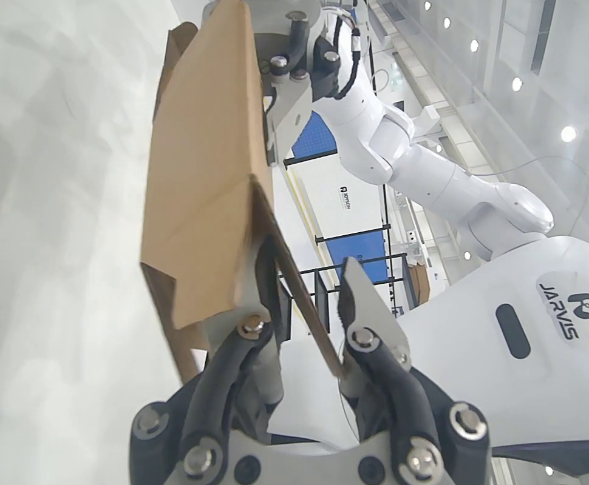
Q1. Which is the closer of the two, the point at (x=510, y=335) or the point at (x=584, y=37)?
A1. point at (x=510, y=335)

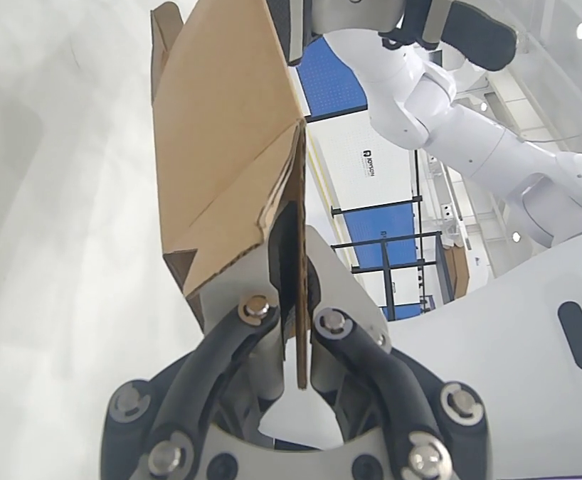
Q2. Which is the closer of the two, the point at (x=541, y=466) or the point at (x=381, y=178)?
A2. point at (x=541, y=466)

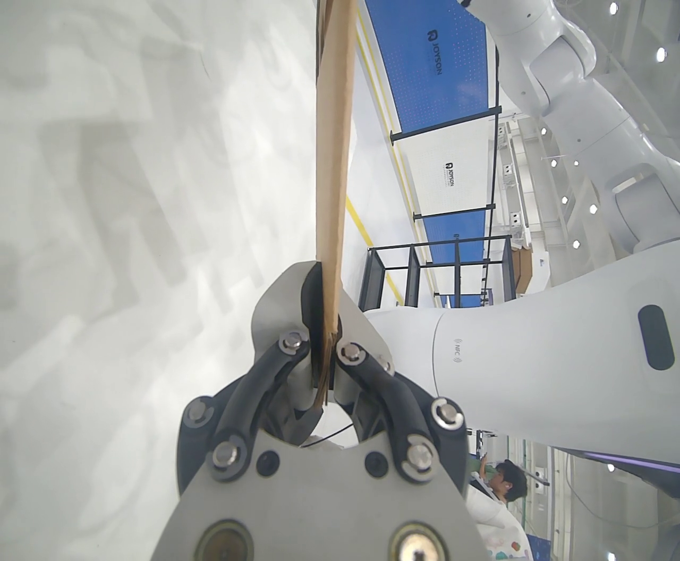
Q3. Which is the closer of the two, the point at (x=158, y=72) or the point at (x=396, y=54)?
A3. point at (x=158, y=72)

